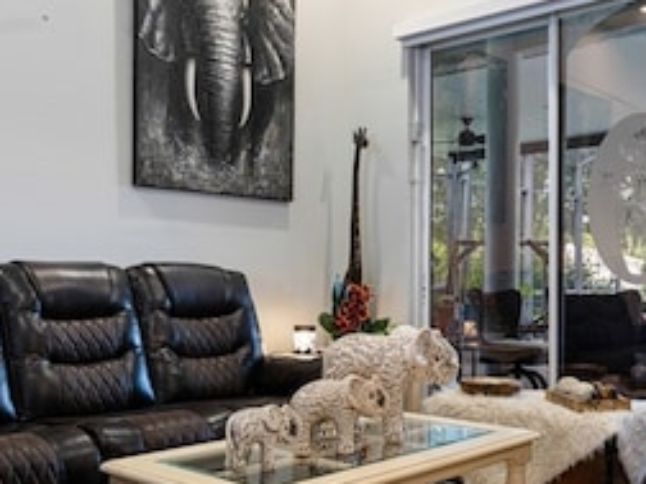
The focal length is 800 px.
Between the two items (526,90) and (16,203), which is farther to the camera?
(526,90)

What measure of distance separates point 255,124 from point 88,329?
1.79m

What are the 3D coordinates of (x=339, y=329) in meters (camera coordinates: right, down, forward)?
(0.11, 0.53, 4.73)

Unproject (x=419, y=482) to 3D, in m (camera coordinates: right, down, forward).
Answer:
(0.28, 0.69, 2.23)

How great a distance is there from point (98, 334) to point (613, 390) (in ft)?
8.04

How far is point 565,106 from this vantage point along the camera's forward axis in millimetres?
4668

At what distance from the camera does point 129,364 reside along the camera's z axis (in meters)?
3.55

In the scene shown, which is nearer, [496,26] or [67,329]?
[67,329]

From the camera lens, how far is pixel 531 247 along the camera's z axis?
473 centimetres

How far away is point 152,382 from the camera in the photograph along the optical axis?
3.61 metres

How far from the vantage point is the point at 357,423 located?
7.67 feet

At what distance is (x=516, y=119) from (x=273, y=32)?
1547 mm

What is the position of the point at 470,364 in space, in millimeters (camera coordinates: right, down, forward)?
(928, 777, 4931)

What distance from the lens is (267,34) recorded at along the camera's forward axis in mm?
4963

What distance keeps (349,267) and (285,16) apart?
1.57 meters

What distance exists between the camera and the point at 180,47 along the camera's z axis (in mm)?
4531

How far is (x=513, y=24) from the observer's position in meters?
4.82

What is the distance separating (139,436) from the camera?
2.91m

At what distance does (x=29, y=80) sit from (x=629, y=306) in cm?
325

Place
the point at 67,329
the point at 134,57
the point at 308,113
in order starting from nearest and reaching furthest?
the point at 67,329, the point at 134,57, the point at 308,113

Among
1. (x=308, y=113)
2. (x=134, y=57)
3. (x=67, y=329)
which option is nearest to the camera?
(x=67, y=329)

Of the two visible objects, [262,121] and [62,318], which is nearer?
[62,318]

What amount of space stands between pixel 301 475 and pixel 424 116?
138 inches
